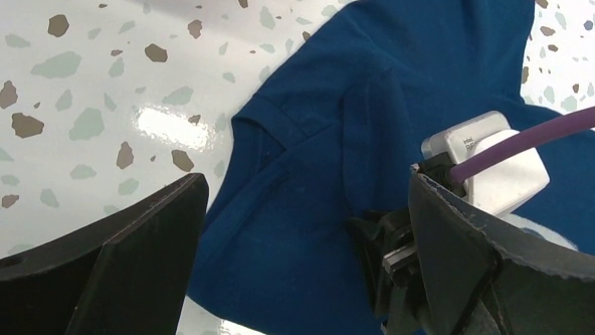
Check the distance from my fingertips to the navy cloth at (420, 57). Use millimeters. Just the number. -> 273
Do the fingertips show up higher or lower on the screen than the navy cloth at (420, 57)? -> lower
